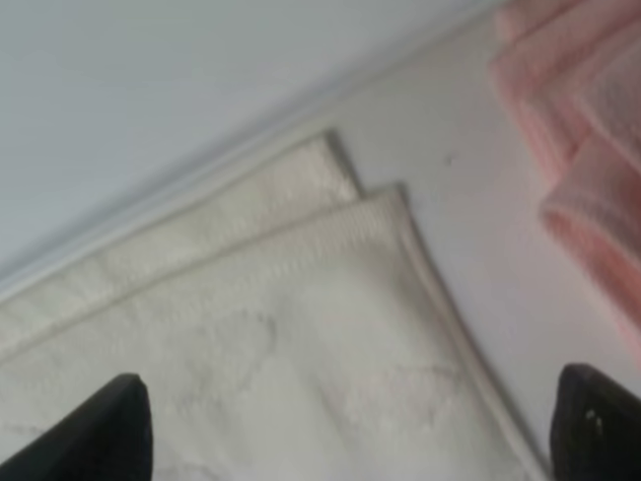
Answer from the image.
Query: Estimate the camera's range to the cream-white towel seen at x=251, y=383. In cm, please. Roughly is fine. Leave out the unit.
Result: 21
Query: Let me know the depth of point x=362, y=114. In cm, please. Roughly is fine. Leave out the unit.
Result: 19
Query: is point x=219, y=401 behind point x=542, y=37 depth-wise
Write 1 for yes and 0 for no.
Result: 1
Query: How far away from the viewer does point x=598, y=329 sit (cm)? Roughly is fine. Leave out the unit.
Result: 21
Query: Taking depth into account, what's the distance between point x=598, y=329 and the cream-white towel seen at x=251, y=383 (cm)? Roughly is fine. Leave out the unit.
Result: 12
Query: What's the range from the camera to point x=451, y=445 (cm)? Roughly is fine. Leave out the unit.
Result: 22
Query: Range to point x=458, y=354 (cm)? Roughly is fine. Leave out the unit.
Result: 21
